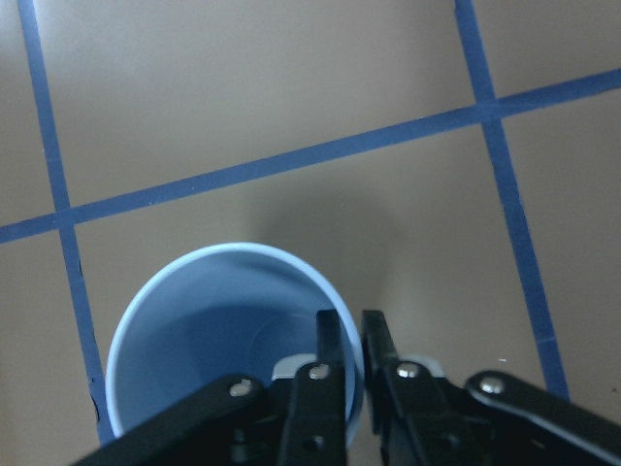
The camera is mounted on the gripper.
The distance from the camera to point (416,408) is 98 millimetres.
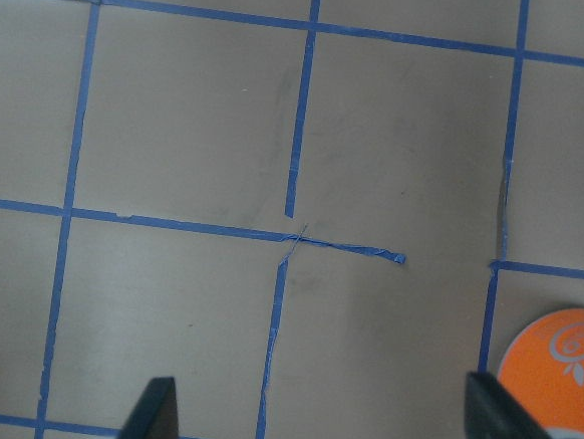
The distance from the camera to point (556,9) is 531 millimetres.
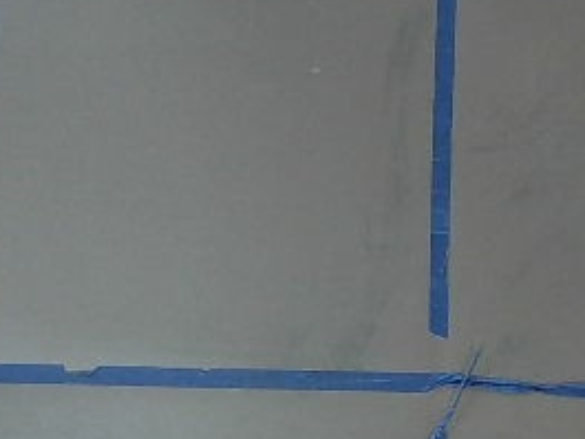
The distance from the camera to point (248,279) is 530 millimetres.
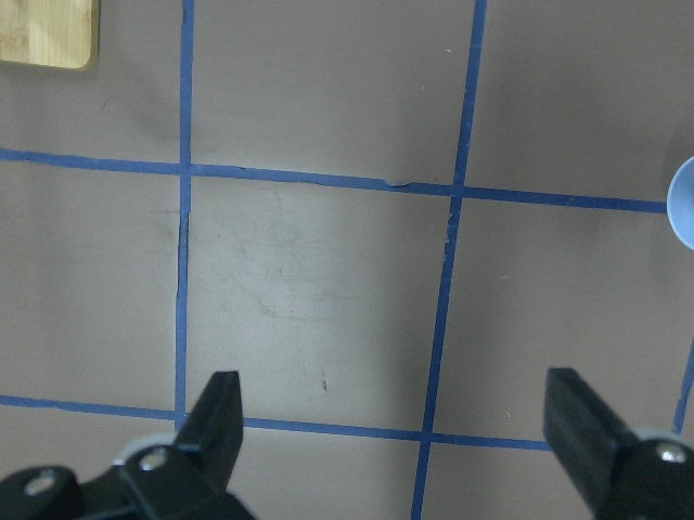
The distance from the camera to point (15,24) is 417 millimetres.
